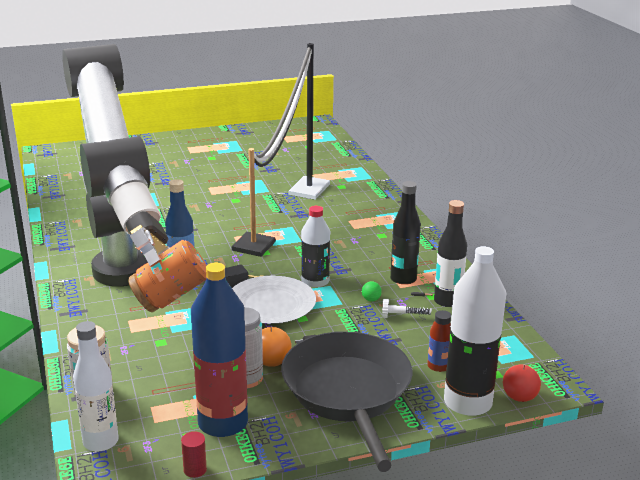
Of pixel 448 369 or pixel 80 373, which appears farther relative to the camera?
pixel 448 369

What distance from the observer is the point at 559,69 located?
5376mm

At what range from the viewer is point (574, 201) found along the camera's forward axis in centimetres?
379.6

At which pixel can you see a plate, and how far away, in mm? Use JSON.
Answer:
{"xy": [276, 297], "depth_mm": 1960}

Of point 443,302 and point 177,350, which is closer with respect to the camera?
point 177,350

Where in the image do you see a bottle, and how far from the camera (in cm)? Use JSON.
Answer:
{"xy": [315, 249], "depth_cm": 196.2}

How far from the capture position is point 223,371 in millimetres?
1503

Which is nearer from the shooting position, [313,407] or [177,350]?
[313,407]

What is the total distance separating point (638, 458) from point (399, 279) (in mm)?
919

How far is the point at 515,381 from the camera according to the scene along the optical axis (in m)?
1.631

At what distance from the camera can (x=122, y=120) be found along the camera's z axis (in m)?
1.765

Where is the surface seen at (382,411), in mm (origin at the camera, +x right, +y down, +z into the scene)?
(111, 304, 1618)

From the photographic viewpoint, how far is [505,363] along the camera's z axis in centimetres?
176.5

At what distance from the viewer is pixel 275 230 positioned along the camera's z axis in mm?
2242

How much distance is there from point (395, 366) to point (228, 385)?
14.01 inches

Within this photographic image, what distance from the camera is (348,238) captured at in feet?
7.249

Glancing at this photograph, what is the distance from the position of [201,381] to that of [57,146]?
140.4cm

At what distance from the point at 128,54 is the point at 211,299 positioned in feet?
14.347

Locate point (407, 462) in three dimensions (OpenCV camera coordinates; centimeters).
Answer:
(22.9, 58.3, 239.2)
